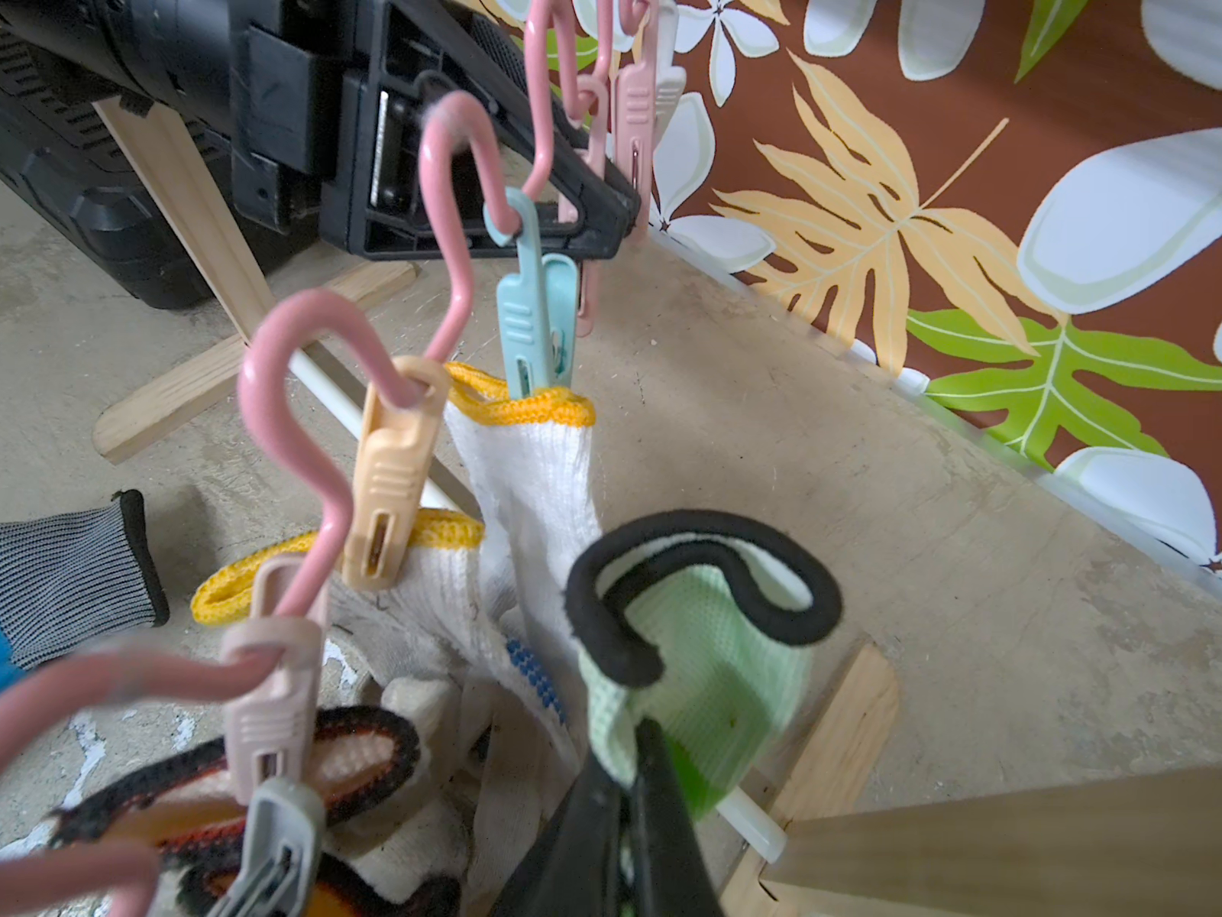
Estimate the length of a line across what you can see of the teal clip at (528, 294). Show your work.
Actual size ≈ 2.5 cm
Endpoints: (497, 292), (578, 298)
Apparent size = √((578 − 497)² + (298 − 292)²) = 81 px
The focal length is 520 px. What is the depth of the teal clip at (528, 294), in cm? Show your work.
Depth = focal length × actual size ÷ apparent size = 520 × 2.5 ÷ 81 = 16.0 cm
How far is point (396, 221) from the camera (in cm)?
15.0
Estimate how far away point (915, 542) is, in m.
0.34
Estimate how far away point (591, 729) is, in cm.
7.8
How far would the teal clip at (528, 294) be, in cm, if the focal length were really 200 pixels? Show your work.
Depth = focal length × actual size ÷ apparent size = 200 × 2.5 ÷ 81 = 6.2 cm
